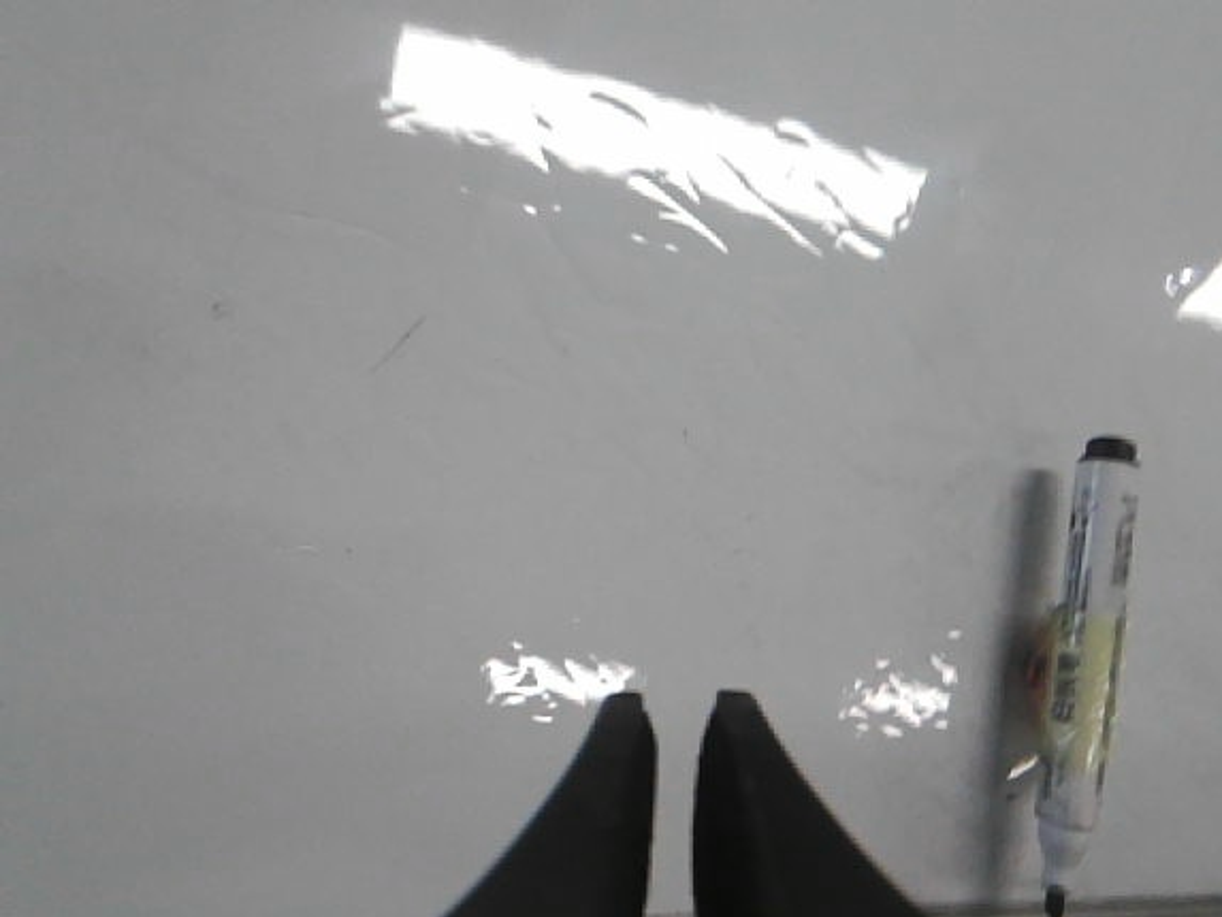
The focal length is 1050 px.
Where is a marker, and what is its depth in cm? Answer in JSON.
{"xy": [1092, 617], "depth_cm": 27.3}
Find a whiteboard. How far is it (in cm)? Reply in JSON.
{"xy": [485, 363], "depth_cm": 23.1}
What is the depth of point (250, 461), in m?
0.209
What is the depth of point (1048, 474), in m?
0.300
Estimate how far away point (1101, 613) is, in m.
0.273
